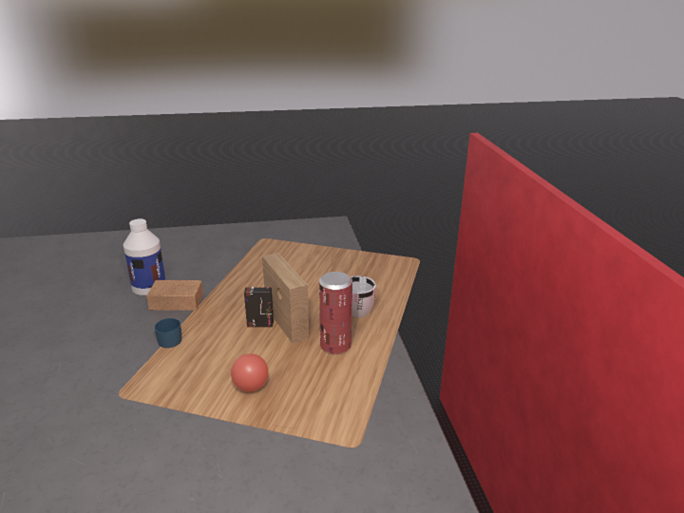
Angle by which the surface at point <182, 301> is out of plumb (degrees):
0
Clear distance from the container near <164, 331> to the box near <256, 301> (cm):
11
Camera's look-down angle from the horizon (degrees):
28
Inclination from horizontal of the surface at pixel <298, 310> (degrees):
90
